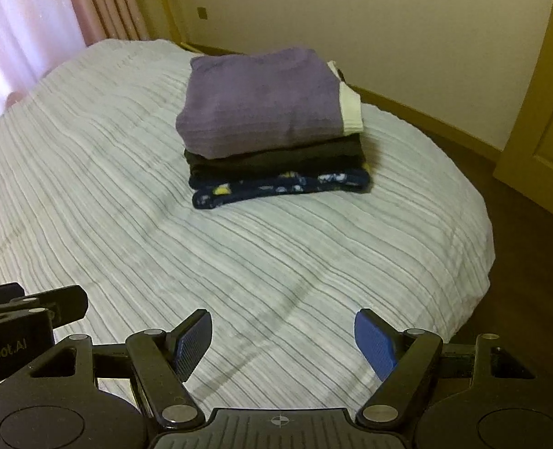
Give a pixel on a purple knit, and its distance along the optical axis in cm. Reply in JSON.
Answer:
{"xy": [262, 100], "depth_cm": 49.5}

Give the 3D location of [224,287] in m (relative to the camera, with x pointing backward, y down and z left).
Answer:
(-0.491, 0.093, 0.077)

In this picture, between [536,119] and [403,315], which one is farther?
[536,119]

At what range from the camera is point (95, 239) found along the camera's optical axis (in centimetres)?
58.8

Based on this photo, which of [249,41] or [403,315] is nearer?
[403,315]

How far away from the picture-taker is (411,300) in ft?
1.483

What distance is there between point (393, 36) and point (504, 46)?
485 millimetres

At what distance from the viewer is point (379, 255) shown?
49.4cm

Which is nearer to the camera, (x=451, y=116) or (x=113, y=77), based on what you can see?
(x=113, y=77)

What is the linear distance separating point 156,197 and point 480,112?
53.75 inches

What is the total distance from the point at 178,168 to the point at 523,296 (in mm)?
1238

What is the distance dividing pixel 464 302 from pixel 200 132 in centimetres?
50.1

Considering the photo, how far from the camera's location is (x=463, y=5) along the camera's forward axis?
935 mm

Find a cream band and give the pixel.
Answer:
(350, 109)

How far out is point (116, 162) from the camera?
2.302 ft

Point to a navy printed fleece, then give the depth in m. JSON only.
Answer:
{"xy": [281, 189], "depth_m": 0.562}

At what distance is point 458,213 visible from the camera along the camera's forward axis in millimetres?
537

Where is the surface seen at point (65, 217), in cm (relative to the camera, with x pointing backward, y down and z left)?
(-63.4, -1.7, 45.4)

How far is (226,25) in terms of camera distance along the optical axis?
1.768 meters

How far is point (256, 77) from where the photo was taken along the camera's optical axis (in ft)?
1.737
